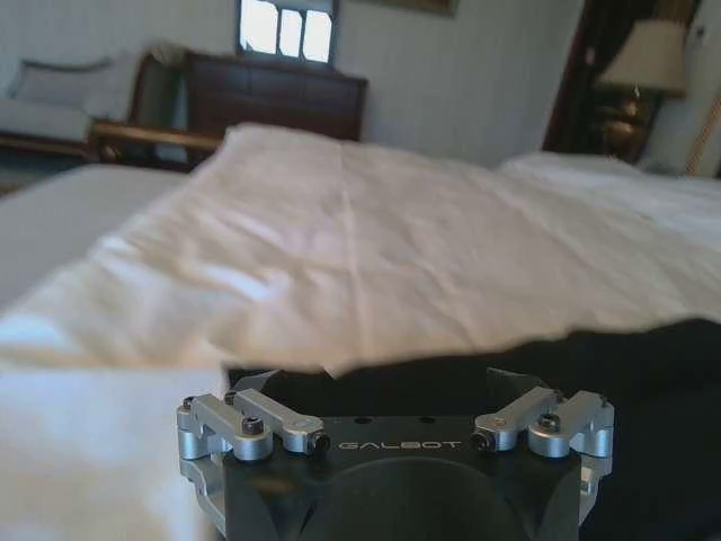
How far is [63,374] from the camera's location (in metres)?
0.279

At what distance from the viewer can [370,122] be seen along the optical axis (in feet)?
11.407

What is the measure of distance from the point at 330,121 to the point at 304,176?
7.431 feet

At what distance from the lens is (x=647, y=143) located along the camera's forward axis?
2.529 meters

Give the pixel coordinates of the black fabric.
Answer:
(653, 373)

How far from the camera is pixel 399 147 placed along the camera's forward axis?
3.570 metres

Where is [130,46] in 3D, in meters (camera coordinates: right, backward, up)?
(-1.642, -3.102, 1.626)

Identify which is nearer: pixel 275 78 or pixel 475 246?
pixel 475 246

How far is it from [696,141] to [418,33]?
6.535 feet

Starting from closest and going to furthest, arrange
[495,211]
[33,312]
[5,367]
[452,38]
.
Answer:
[5,367]
[33,312]
[495,211]
[452,38]

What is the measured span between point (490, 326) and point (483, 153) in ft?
11.548

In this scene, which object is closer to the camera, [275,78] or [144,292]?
[144,292]

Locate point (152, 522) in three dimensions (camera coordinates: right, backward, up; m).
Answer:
(-0.098, -0.205, -0.114)

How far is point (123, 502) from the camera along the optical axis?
0.212 metres

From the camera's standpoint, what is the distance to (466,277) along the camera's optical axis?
53.9 cm

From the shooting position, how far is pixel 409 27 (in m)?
3.243

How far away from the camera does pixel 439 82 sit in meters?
3.414

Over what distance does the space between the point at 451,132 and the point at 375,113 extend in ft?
2.067
